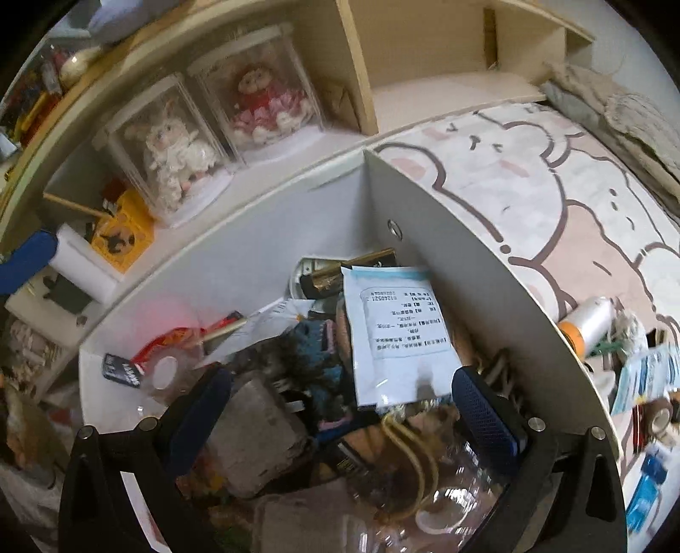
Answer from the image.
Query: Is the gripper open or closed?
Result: The gripper is open, with a wide gap between its two fingers.
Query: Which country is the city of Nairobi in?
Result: Kenya
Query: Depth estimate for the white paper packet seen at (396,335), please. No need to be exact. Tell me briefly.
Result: The camera is 0.15 m from the white paper packet seen at (396,335).
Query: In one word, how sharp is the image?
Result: Soft
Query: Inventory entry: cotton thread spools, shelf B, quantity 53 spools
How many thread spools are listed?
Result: 53 spools
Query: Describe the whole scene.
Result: A gripper reaches over a white box full of jumbled small items, with a pale printed packet lying on top. Shelves on the left hold two dolls in clear cases, and a cloth with cartoon animal faces is spread out on the right.
